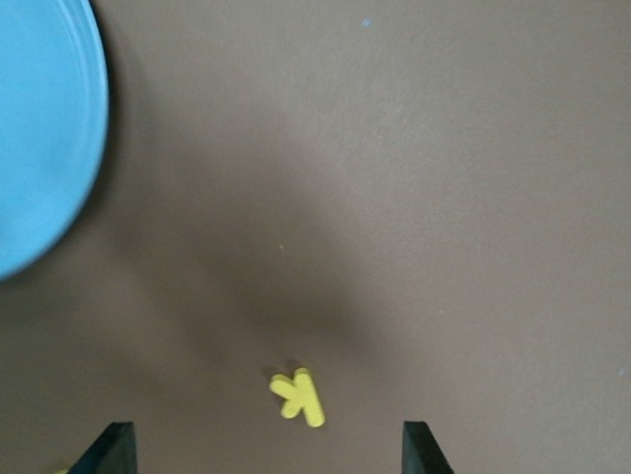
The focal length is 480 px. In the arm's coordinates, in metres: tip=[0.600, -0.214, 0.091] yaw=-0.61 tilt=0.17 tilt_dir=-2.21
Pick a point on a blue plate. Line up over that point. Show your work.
Blue plate: at (4, 68)
Going straight down, the gripper lands at: (281, 319)
Offset right in the image ≈ -0.131 m
Offset up in the image ≈ 0.133 m
Image right, in the arm's axes = (cos(yaw), sin(yaw)) = (cos(-0.61), sin(-0.61)) = (0.820, -0.573)
Image up, in the arm's axes = (-sin(yaw), cos(yaw)) = (0.573, 0.820)
Move = offset right × image right + offset up × image up = -0.131 × (0.820, -0.573) + 0.133 × (0.573, 0.820) = (-0.031, 0.184) m
New position = tip + move = (0.600, -0.214) + (-0.031, 0.184) = (0.569, -0.030) m
Distance to move = √((-0.031)² + 0.184²) = 0.187 m
Lined up before moving (within 0.02 m)? 0.187 ≥ 0.02, so no
